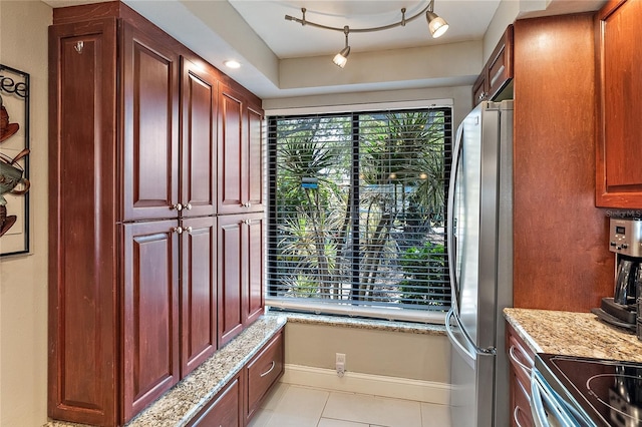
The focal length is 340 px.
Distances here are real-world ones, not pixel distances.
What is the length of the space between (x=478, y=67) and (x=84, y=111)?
224 centimetres

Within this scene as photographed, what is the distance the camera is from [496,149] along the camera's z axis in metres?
1.60

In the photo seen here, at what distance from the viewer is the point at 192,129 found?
183cm

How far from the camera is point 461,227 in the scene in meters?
1.86

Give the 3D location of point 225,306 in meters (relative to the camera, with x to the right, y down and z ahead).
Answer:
(-0.61, 0.59, 2.17)

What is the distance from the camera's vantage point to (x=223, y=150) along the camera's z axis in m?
2.16

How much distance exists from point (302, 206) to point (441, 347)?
149 centimetres

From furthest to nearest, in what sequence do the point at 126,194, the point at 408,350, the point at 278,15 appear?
the point at 408,350 → the point at 278,15 → the point at 126,194

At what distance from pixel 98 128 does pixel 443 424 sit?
8.34 ft

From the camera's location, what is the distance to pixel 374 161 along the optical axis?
2662 mm

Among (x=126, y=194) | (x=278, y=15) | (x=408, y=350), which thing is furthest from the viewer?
(x=408, y=350)

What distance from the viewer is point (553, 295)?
1590 mm

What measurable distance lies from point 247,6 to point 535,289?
6.74 feet

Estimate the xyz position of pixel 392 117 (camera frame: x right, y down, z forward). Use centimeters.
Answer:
(56, -74, 264)

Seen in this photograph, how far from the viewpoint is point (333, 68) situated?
2471 millimetres

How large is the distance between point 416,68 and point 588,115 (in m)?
1.11

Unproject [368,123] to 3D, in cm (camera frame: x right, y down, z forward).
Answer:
(38, -71, 269)

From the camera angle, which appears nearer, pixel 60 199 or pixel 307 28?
pixel 60 199

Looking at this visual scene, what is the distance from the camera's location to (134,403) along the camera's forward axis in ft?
4.71

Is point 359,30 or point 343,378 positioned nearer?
point 359,30

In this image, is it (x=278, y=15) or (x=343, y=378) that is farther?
(x=343, y=378)

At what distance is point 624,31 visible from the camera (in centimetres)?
133

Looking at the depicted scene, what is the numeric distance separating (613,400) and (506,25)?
5.45 feet
